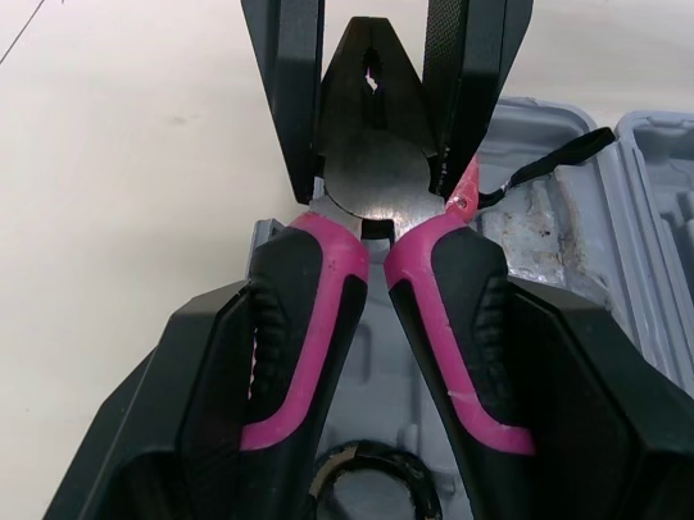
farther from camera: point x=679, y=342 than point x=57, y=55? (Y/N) N
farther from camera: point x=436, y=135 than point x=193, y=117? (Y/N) N
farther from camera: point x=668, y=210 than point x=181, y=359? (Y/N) Y
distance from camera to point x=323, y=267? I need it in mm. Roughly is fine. 80 millimeters
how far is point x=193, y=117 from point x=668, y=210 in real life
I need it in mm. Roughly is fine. 218 millimeters
